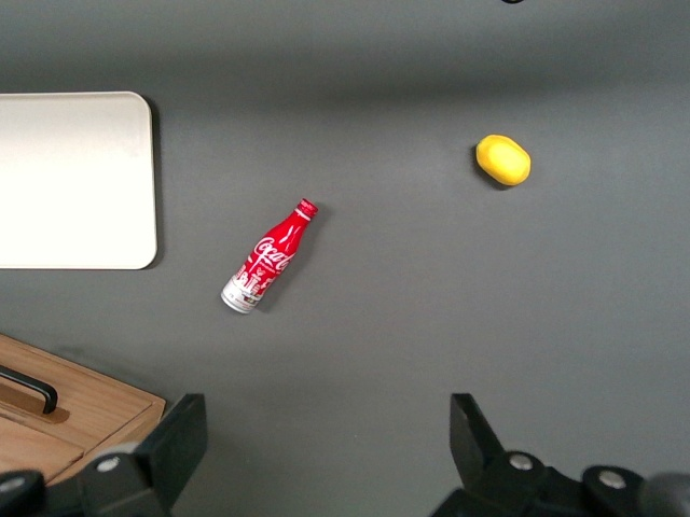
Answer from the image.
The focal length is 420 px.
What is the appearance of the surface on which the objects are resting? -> The objects are resting on a plain, flat grey surface.
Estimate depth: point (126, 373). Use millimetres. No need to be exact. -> 662 millimeters.
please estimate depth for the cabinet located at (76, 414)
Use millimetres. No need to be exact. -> 559 millimeters.
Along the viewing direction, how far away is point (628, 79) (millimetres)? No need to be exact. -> 580 millimeters.
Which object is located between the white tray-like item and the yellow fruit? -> A red Coca-Cola bottle lies between them.
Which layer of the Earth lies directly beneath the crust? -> The mantle
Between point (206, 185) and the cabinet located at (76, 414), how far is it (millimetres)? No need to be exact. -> 365 millimeters.
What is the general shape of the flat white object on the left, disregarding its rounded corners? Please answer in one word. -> Rectangular
